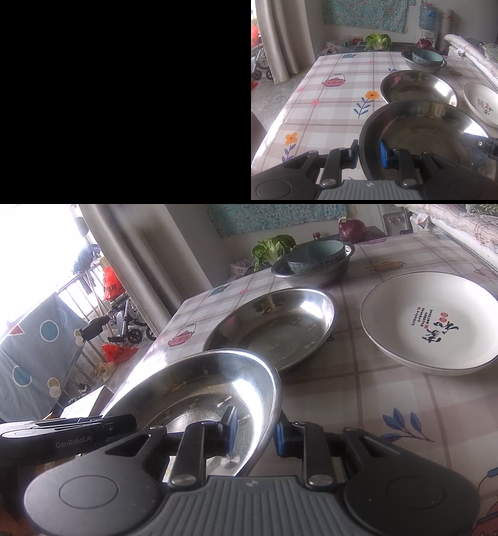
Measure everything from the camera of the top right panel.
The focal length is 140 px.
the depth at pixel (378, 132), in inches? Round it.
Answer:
6 inches
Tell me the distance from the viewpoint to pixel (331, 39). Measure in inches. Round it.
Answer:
78 inches
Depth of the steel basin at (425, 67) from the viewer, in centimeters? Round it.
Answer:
40 centimeters
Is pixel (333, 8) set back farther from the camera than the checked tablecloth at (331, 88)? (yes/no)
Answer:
yes
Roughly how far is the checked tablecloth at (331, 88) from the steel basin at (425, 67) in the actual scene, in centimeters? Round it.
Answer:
29 centimeters
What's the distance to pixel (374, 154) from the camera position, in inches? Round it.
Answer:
5 inches
